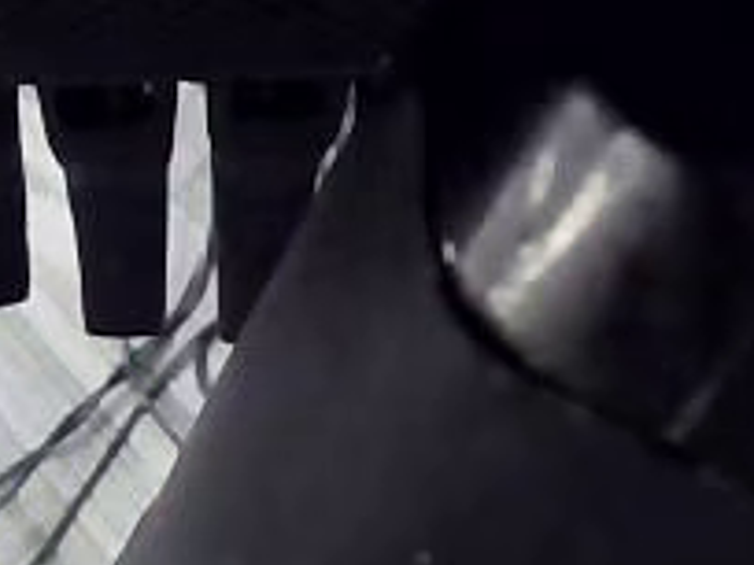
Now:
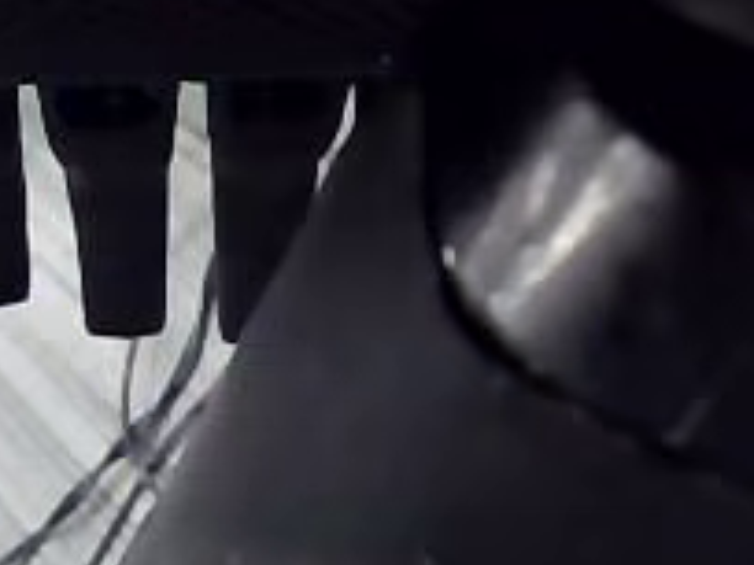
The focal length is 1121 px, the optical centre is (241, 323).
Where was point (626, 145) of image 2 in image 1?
on the gripper
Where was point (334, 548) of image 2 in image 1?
on the gripper
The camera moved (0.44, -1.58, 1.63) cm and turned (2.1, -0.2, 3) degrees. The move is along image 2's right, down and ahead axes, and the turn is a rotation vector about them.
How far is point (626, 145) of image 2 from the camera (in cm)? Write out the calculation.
In image 1: it moves with the camera, so can't triangulate
Depth ≈ 5.6 cm
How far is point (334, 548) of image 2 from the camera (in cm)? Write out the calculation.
In image 1: it moves with the camera, so can't triangulate
Depth ≈ 6.9 cm
